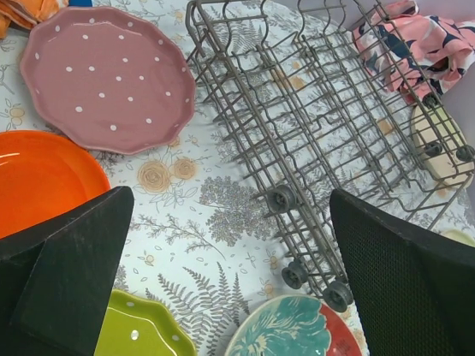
Is the strip of image to the left of the orange plate located at x=26, y=176 wider than the strip to its right?
=> No
Sliding the camera sideways to centre the orange plate located at x=26, y=176, which way should it move, left or right?
=> Left
Which way should the camera pan to push the pink dotted plate located at x=108, y=80 out of the frame as quickly as possible: left or right?
=> Right
If you stood beside the camera facing the same way as the lens, which side is the pink dotted plate located at x=108, y=80 on, left or right?
=> Left
